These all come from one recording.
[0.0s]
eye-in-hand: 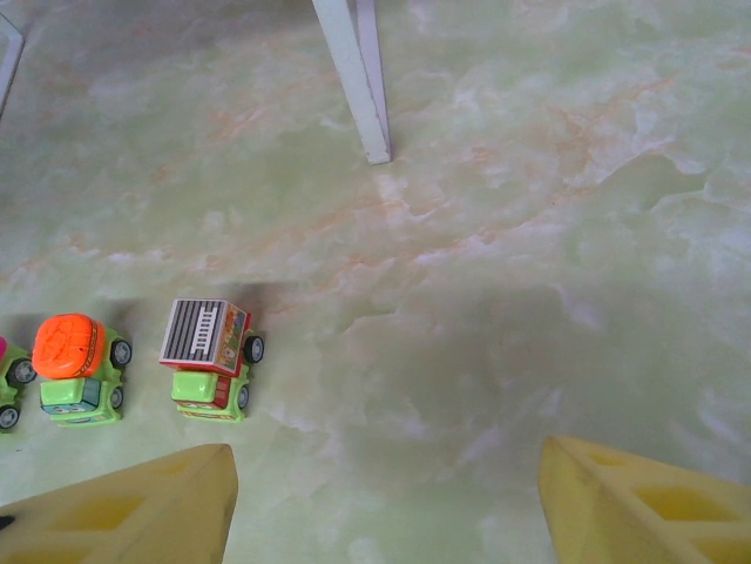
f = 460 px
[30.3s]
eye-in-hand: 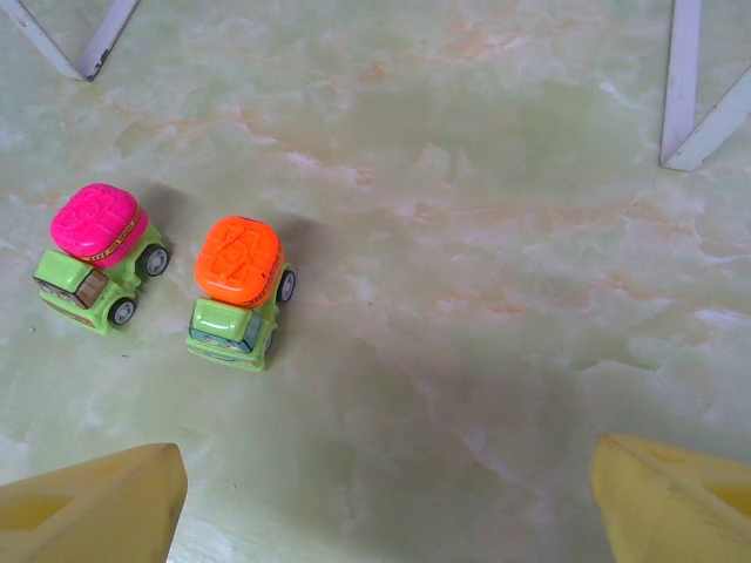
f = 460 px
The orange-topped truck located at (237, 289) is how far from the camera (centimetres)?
It's about 14.9 centimetres away.
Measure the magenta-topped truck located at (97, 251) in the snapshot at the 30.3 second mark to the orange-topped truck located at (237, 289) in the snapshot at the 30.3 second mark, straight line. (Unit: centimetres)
roughly 5.6 centimetres
